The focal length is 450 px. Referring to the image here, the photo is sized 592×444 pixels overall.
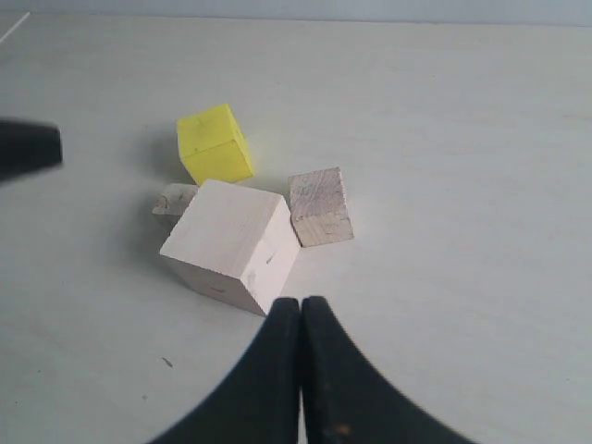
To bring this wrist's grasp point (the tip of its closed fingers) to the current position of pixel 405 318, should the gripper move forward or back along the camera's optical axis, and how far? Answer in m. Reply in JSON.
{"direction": "forward", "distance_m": 0.256}

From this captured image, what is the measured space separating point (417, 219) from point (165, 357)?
0.858 ft

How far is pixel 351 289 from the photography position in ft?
1.32

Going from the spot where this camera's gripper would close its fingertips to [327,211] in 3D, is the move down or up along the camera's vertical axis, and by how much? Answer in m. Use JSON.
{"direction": "up", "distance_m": 0.027}

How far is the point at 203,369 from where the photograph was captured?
1.292 feet

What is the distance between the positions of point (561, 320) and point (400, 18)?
16.66 inches

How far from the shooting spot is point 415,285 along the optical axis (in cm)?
39.0

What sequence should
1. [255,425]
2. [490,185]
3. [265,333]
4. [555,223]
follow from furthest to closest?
1. [490,185]
2. [555,223]
3. [265,333]
4. [255,425]

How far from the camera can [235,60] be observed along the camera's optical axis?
0.65 metres

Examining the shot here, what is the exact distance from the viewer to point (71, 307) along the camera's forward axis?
467 mm

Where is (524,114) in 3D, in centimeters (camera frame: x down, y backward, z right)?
(-9.1, -46.8, 23.4)

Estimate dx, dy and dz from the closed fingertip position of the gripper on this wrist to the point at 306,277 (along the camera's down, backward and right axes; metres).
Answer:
(0.035, -0.300, 0.010)

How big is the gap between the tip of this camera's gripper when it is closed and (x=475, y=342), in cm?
27.9

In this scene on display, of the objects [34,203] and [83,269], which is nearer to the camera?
[83,269]

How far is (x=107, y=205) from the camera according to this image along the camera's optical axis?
53.9 centimetres

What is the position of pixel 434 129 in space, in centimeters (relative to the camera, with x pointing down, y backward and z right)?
(-7.9, -48.5, 14.9)

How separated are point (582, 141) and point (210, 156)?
358 mm

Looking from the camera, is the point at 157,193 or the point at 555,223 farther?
the point at 157,193

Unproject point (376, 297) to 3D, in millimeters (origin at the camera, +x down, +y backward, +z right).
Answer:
(81, -393, 70)

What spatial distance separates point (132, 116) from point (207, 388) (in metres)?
0.40

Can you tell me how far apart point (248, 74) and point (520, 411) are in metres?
0.49

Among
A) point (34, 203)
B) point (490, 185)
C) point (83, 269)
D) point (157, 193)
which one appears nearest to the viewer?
point (490, 185)

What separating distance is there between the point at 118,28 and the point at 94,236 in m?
0.43

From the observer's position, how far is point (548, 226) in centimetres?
39.2

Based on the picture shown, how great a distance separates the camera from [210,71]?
2.120 ft

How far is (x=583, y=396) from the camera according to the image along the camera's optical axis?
0.32 m

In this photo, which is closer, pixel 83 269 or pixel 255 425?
pixel 255 425
